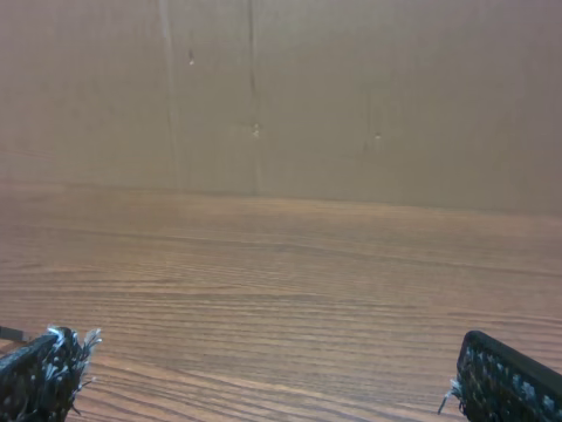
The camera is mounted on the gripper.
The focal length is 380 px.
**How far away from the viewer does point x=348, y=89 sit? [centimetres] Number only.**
56.0

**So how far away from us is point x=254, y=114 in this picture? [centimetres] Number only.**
60.2

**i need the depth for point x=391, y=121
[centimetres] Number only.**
56.5

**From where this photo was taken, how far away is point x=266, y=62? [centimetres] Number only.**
56.7

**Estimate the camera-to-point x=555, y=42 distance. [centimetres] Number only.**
48.8

